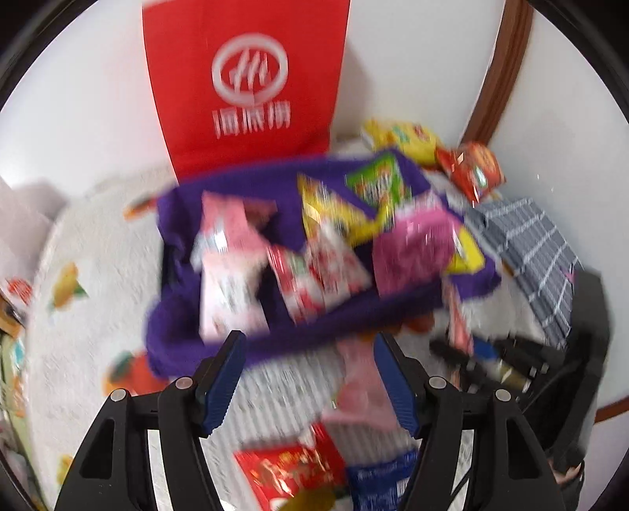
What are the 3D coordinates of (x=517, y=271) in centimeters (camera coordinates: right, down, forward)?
(28.8, -0.3, 24.4)

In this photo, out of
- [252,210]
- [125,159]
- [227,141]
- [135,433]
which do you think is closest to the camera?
[135,433]

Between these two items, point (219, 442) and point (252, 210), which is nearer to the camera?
point (219, 442)

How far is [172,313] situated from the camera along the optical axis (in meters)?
0.161

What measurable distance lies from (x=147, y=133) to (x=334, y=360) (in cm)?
43.0

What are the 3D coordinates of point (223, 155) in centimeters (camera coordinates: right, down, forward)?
(-11.3, -15.3, 27.4)

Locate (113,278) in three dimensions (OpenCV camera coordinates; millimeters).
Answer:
(-220, 7, 203)

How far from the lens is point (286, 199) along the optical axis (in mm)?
279

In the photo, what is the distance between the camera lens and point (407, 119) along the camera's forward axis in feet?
1.397

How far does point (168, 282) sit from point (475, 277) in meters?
0.287

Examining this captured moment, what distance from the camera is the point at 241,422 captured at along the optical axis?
150 millimetres

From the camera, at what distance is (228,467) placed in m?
0.127

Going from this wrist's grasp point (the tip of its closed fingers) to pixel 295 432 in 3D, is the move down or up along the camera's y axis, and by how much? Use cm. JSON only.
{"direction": "down", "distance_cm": 8.3}

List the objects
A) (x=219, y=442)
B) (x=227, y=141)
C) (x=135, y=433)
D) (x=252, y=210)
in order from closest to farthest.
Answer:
(x=135, y=433) → (x=219, y=442) → (x=252, y=210) → (x=227, y=141)

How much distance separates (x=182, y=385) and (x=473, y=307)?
27.4cm

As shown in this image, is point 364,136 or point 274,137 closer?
point 274,137

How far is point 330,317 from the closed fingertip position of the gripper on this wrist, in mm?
41

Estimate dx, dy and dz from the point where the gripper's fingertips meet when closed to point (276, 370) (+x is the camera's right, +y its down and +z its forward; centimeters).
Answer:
(-2.6, 4.1, 4.7)

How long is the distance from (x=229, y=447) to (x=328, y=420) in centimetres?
7.9

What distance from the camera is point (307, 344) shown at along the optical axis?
7.01 inches

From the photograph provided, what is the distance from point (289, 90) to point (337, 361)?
0.294m

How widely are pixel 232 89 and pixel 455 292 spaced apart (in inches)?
11.82

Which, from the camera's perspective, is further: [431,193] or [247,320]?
[431,193]

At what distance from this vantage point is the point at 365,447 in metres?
0.146

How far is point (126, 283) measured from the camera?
20.2cm

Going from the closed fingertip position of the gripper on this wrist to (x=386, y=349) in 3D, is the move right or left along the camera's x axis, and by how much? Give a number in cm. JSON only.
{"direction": "right", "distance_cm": 3.2}

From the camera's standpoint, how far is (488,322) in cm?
21.4
